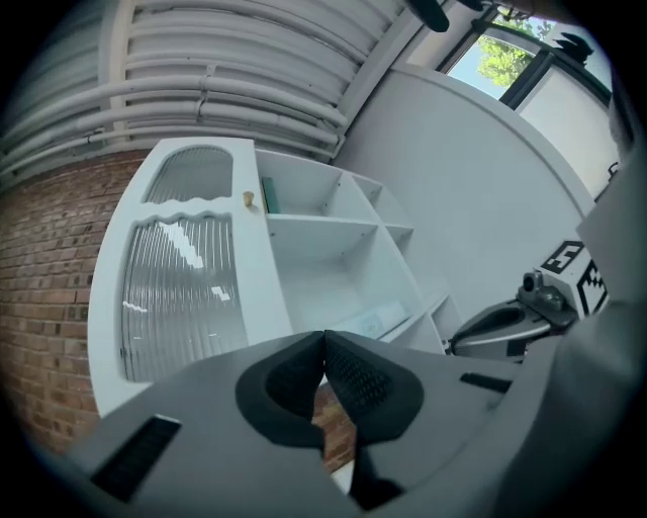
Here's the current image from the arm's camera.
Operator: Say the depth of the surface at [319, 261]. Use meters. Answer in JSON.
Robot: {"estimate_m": 0.644}
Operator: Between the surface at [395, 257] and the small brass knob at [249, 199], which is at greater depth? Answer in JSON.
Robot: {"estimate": "surface at [395, 257]"}
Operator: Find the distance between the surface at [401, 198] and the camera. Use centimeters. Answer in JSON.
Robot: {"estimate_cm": 91.3}
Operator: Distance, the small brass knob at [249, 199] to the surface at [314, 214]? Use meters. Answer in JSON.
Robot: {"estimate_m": 0.522}
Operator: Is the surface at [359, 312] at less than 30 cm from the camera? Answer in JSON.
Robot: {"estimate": false}
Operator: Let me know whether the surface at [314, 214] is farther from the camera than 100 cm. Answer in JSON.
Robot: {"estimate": false}
